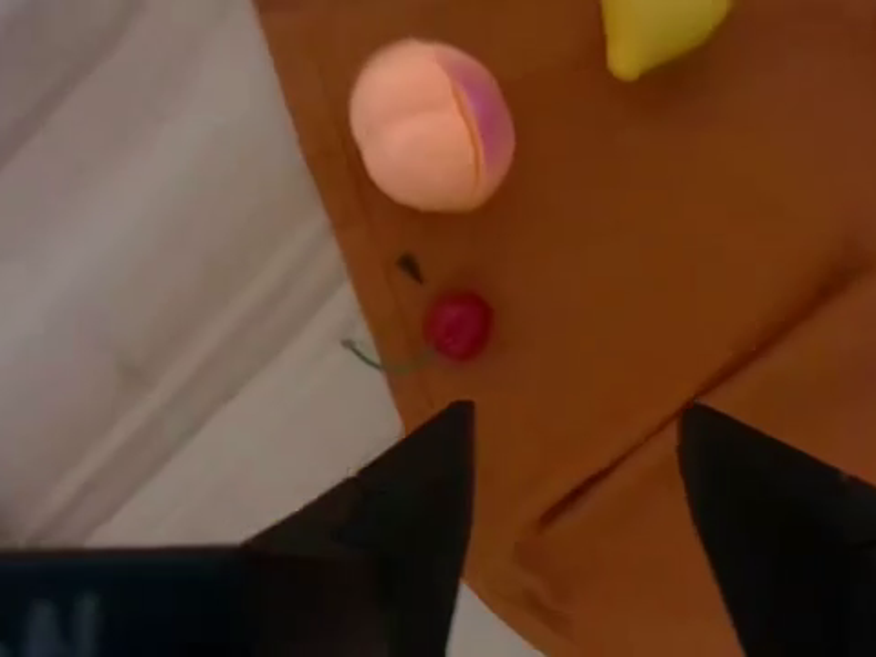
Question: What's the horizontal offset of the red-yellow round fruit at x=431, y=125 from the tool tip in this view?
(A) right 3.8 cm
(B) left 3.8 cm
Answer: B

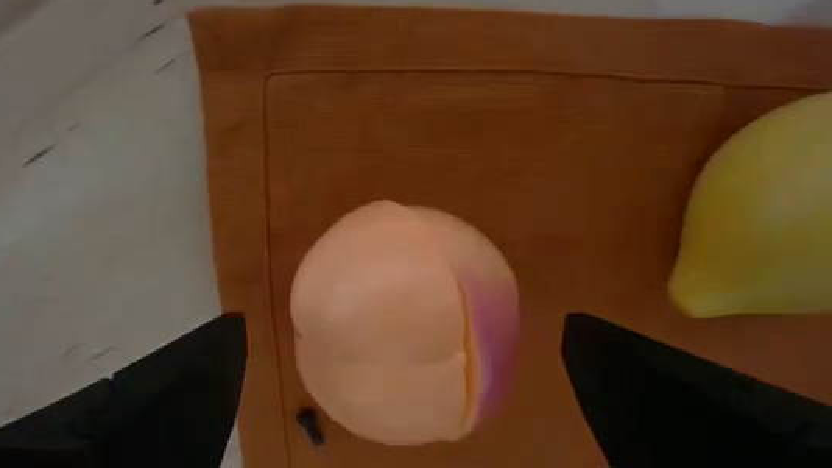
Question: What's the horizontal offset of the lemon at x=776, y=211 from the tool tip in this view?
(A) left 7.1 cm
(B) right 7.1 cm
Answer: B

